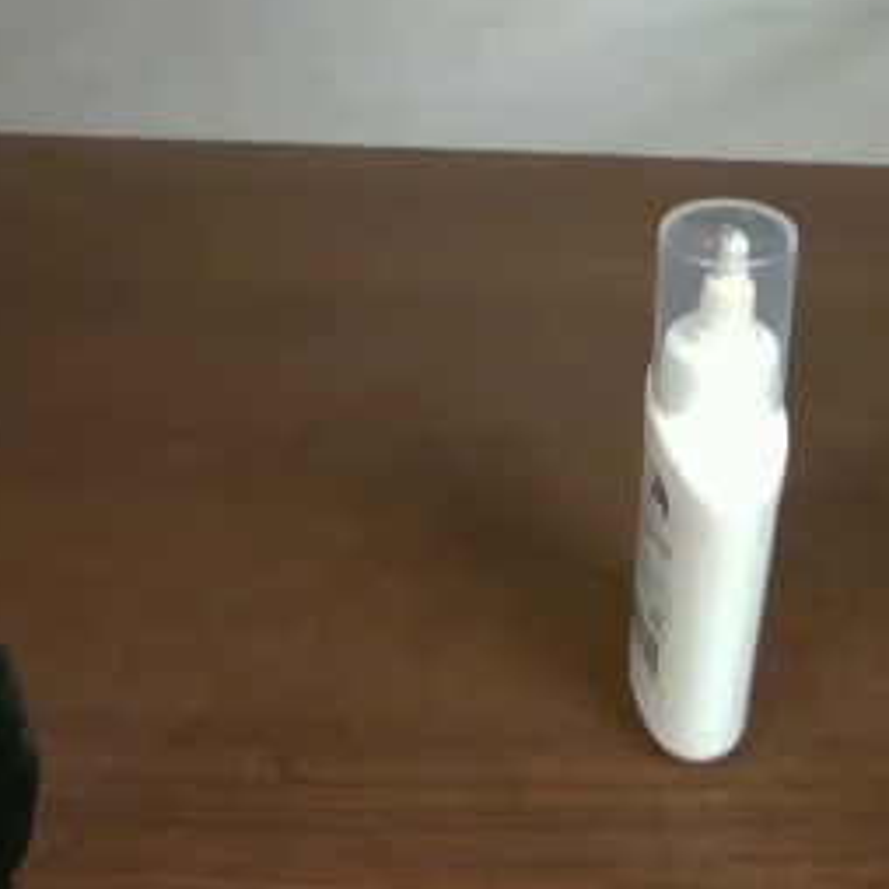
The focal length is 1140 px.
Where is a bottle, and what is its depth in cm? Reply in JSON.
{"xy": [715, 421], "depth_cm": 24.5}
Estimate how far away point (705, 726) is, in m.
0.281
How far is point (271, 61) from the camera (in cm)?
60.2
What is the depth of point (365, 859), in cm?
26.3
